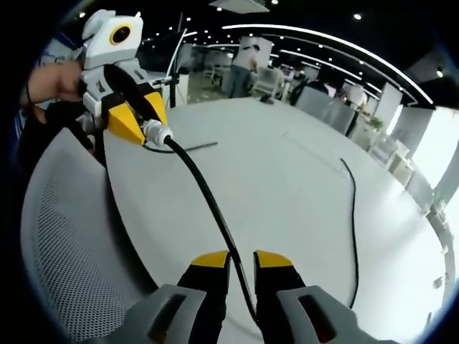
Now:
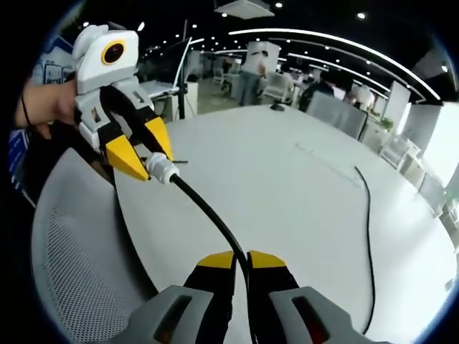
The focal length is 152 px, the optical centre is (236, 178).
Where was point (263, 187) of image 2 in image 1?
[252, 171]
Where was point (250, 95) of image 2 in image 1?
[240, 90]
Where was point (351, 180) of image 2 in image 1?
[337, 171]
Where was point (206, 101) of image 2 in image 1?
[196, 94]
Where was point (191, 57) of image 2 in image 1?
[183, 50]
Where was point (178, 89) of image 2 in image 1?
[170, 78]
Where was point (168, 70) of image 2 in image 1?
[161, 60]
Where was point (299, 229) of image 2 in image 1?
[287, 211]
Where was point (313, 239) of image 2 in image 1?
[301, 220]
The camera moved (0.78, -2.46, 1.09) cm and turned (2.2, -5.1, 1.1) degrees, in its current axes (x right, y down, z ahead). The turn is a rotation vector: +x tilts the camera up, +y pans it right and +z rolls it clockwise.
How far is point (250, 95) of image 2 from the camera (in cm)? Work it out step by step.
Match in image 1: (240, 90)
Lens distortion: too large to triangulate
Depth ≈ 326.0 cm
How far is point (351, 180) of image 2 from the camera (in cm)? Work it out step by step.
Match in image 1: (337, 171)
Lens distortion: too large to triangulate
Depth ≈ 41.4 cm
